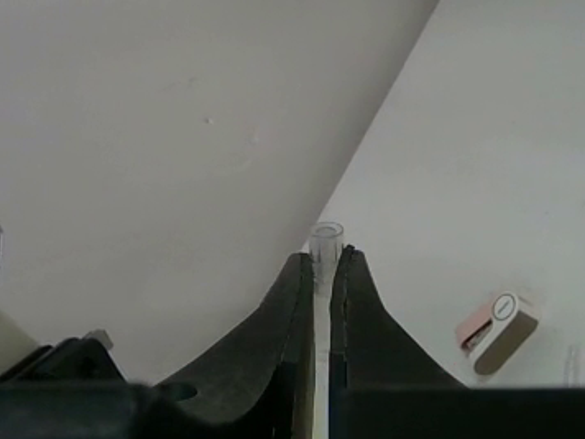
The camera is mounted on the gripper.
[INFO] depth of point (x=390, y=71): 0.82 m
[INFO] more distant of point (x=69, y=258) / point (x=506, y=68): point (x=69, y=258)
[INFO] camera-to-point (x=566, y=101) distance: 0.53 m
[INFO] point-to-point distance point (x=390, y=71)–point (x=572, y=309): 0.46 m
